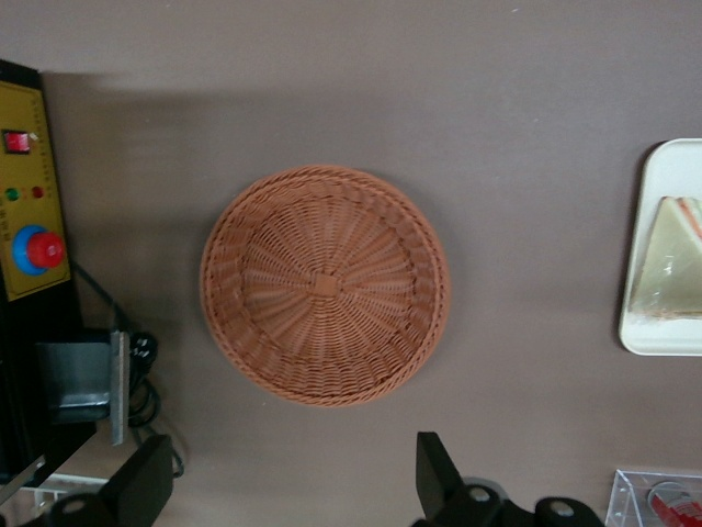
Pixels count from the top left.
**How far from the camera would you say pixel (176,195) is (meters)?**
Around 0.536 m

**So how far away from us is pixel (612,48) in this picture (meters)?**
Around 0.472 m

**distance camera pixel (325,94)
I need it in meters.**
Around 0.499 m

